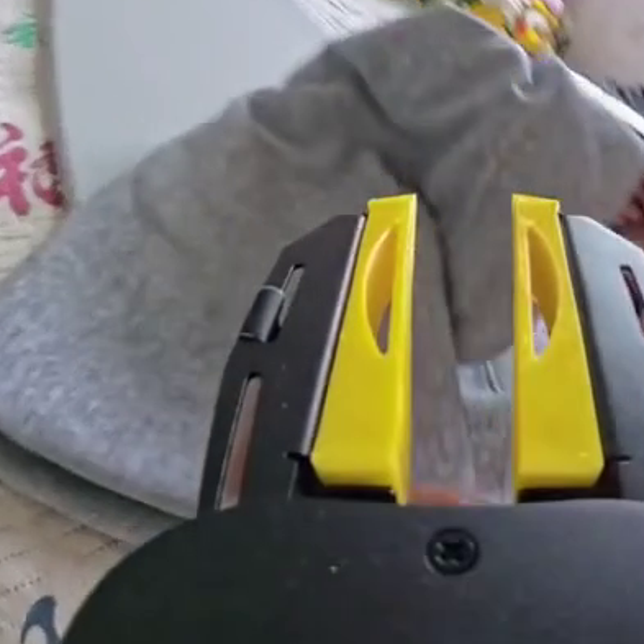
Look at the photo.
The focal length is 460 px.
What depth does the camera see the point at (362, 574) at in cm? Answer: 5.5
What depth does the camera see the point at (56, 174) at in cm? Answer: 30.0
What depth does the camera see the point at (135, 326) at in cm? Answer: 26.7
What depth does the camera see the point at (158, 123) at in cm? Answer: 38.5
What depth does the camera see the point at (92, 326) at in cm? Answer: 25.4
